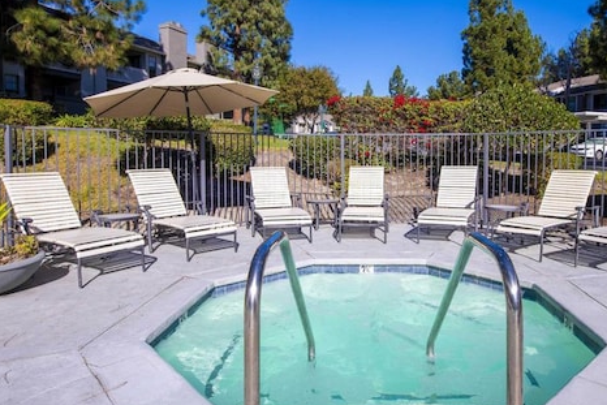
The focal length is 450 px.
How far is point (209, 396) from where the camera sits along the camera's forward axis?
3.23m

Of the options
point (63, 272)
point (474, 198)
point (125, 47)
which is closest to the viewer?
point (63, 272)

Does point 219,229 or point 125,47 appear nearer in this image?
point 219,229

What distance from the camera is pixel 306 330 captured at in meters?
3.59

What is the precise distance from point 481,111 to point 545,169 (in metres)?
2.20

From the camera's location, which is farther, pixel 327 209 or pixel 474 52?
pixel 474 52

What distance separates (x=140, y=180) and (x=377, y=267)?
12.2 ft

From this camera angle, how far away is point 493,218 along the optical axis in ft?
27.8

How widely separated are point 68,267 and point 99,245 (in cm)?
104

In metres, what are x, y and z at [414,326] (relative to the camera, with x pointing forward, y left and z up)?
(4.36, -1.10, -1.20)

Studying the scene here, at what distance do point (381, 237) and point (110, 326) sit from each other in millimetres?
4739

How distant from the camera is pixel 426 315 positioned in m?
4.59

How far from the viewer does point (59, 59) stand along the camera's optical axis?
17.2 metres

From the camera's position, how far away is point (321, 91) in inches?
985

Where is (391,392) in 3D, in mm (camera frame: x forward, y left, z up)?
(3211, -633, -1345)

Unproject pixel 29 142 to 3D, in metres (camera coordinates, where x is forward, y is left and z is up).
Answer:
(11.94, 6.83, 1.54)

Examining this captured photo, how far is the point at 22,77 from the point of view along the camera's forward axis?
2532 centimetres

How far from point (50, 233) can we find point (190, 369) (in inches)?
117

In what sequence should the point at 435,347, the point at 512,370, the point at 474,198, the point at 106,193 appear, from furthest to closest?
the point at 106,193 → the point at 474,198 → the point at 435,347 → the point at 512,370

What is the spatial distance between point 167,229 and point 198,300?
3.26m

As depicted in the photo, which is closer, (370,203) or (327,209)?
(370,203)

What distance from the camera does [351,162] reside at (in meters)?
11.7

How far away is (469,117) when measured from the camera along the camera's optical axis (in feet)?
35.9
